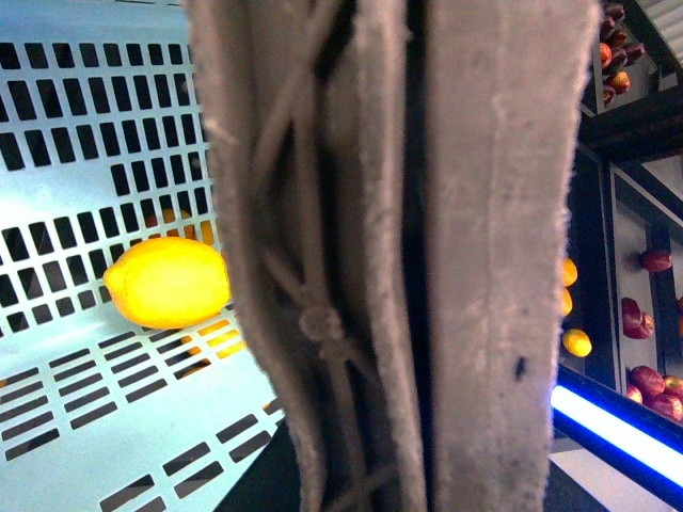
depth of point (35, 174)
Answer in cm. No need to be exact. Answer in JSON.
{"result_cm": 25}
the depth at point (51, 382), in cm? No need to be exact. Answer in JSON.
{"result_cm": 26}
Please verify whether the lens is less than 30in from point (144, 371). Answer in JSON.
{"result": true}
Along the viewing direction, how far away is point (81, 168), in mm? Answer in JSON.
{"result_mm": 268}
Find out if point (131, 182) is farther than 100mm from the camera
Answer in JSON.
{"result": true}
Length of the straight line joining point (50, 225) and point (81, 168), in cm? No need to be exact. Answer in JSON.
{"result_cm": 4}
